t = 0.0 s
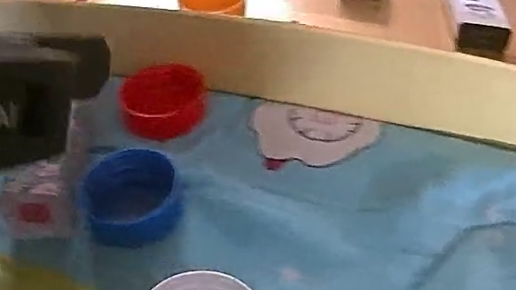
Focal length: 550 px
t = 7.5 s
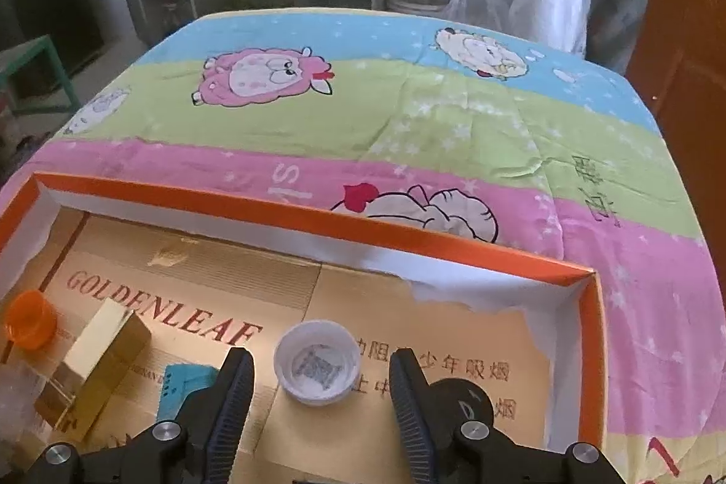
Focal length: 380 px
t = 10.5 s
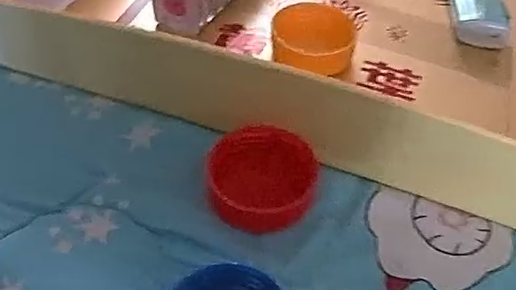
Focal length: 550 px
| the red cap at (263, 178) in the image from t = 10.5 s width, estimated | 0.03m |
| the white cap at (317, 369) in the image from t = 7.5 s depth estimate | 0.13m |
